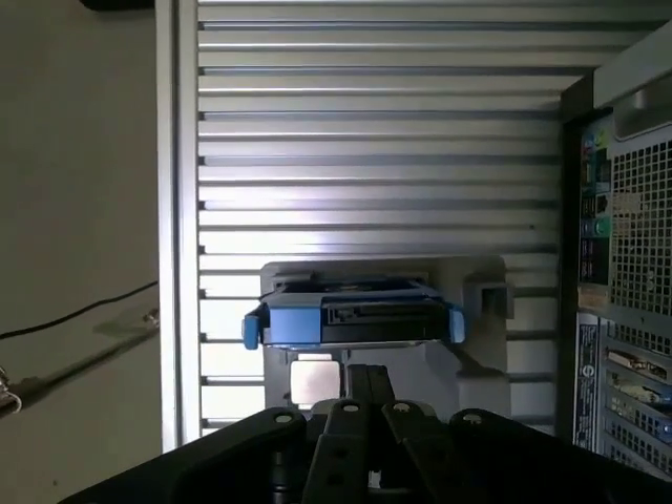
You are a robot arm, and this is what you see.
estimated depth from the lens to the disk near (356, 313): 9 in.
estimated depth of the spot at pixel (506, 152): 14 in.
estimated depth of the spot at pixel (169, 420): 15 in.
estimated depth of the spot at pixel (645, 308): 11 in.
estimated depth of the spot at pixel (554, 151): 14 in.
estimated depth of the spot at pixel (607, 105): 12 in.
